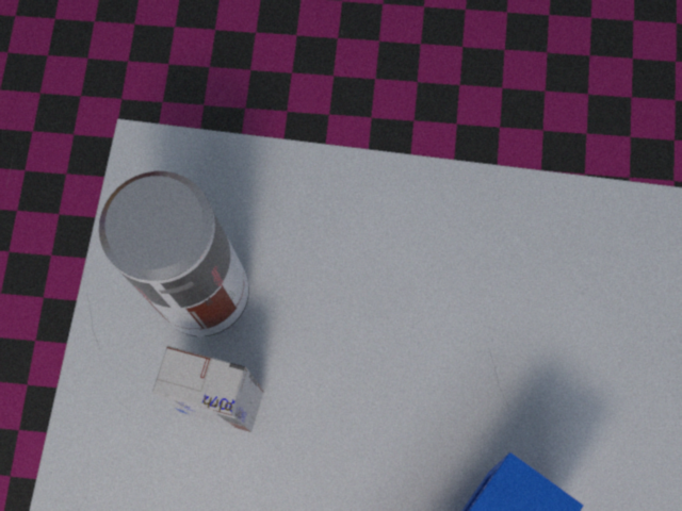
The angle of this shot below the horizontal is 74 degrees.
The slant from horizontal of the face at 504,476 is 0 degrees.
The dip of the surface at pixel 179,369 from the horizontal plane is 0 degrees.
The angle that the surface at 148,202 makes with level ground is 0 degrees.
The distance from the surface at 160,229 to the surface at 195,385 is 84 mm.
